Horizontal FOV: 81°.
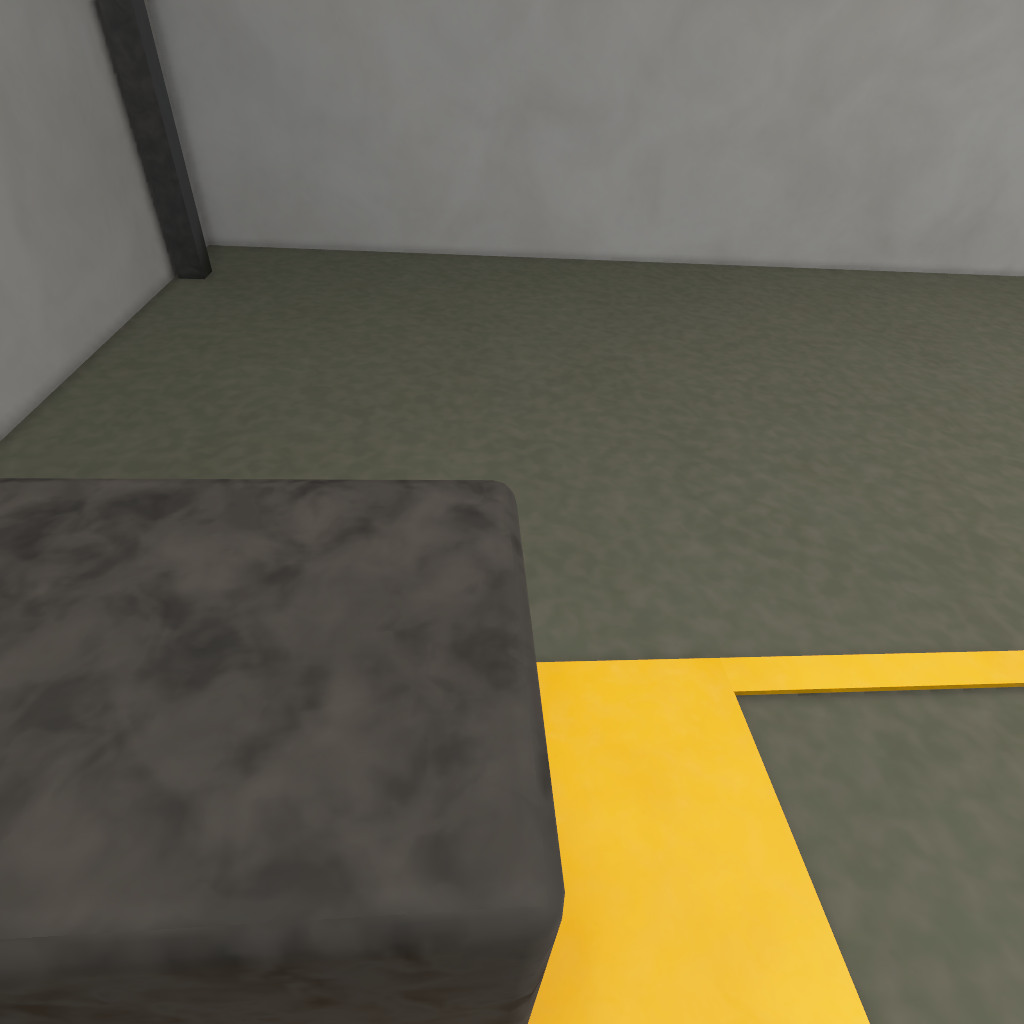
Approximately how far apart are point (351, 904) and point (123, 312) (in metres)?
2.347

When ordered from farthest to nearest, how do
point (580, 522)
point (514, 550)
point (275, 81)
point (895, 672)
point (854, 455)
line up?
point (275, 81) → point (854, 455) → point (580, 522) → point (895, 672) → point (514, 550)

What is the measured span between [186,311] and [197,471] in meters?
1.039

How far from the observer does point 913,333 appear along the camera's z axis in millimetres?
2411

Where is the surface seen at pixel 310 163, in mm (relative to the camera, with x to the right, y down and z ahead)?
(-863, -1492, 2573)

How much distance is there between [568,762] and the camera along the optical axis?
3.002 feet

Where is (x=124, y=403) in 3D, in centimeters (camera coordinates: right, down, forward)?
(-107.0, -30.0, 165.9)

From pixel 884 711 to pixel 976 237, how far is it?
307.3 centimetres

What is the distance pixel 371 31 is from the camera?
2309 millimetres

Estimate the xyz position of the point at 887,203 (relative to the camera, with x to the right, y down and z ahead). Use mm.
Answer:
(1779, -1461, 2847)

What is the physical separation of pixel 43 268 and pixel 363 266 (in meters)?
1.251

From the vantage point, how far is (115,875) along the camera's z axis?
250mm

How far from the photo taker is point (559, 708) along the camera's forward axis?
38.81 inches

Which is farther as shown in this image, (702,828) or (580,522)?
(580,522)

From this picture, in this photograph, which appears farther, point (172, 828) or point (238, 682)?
point (238, 682)

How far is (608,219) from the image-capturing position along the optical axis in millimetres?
2803

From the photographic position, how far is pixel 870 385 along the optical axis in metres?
2.021

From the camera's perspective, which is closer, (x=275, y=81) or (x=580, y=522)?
(x=580, y=522)

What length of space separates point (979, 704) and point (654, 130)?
2511 millimetres

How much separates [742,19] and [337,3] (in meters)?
1.566

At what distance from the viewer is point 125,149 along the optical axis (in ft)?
6.749

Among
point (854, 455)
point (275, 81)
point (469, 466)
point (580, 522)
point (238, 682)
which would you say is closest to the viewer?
point (238, 682)

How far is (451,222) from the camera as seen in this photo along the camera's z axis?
2.762m
